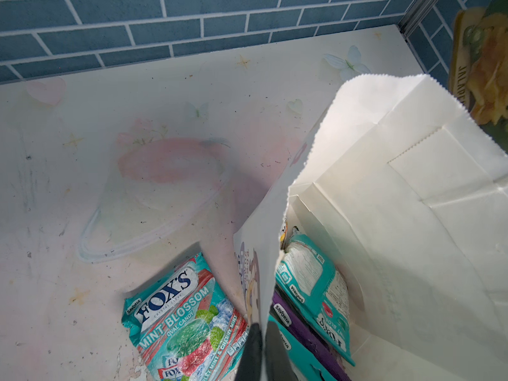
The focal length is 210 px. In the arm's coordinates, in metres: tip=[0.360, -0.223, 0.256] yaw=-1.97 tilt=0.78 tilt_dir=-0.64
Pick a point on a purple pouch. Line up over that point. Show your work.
Purple pouch: at (285, 315)
Where the gripper would land: (223, 294)
Error right in the picture: about 0.065 m
Error up in the picture: about -0.017 m
Picture right, in the arm's axes = (cos(yaw), sin(yaw)) = (cos(-1.97), sin(-1.97)) = (-0.389, -0.921)
Picture up, in the arm's axes = (-sin(yaw), cos(yaw)) = (0.921, -0.389)
Move = error right * picture right + error up * picture up = 0.065 * (-0.389, -0.921) + (-0.017) * (0.921, -0.389) = (-0.041, -0.053) m
New position = tip + move = (0.360, -0.223) + (-0.041, -0.053) = (0.319, -0.276) m
Length of the move = sqrt((-0.041)^2 + (-0.053)^2) = 0.067 m
Lined up before moving (within 0.02 m)? 0.067 >= 0.02, so no
